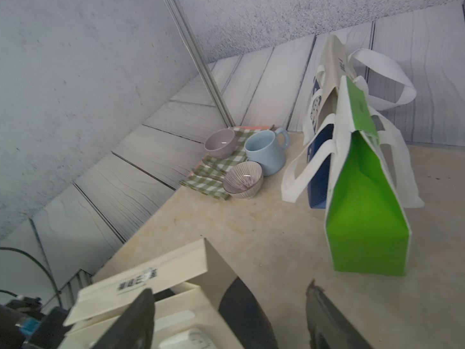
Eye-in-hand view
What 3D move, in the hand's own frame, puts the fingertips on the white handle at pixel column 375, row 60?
Right: 23.3 cm / up: 7.9 cm / forward: 33.1 cm
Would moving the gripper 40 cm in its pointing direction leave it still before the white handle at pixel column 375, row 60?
No
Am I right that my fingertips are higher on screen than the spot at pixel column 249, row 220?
No
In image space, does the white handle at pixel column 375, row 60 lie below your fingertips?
No
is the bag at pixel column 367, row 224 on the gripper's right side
Yes
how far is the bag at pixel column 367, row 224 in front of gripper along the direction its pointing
~16.0 cm
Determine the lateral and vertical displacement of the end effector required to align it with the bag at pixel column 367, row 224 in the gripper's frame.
Right: 17.4 cm / down: 9.7 cm
